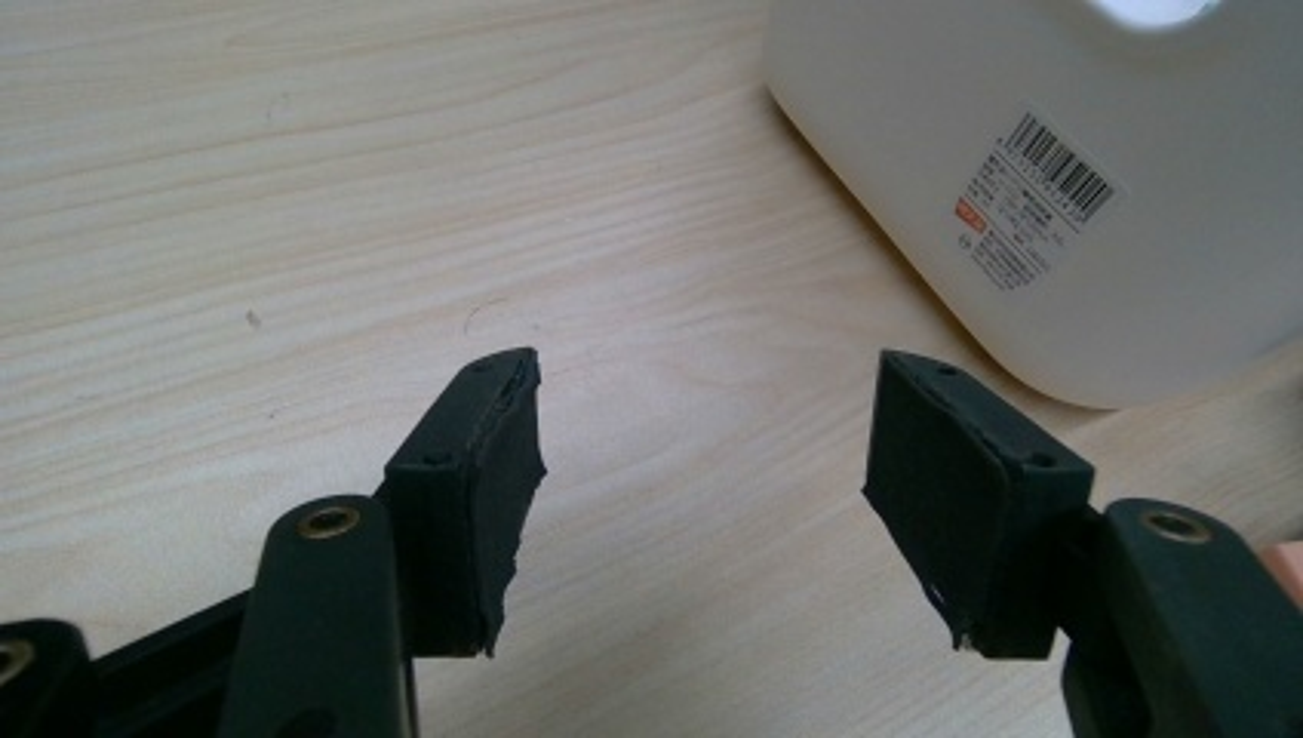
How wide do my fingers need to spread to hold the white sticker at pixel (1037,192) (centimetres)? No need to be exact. About 3 cm
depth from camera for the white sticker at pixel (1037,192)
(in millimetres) About 141 mm
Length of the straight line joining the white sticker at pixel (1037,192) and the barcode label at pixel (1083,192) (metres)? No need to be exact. About 0.01 m
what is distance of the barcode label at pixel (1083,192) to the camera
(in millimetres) About 132 mm
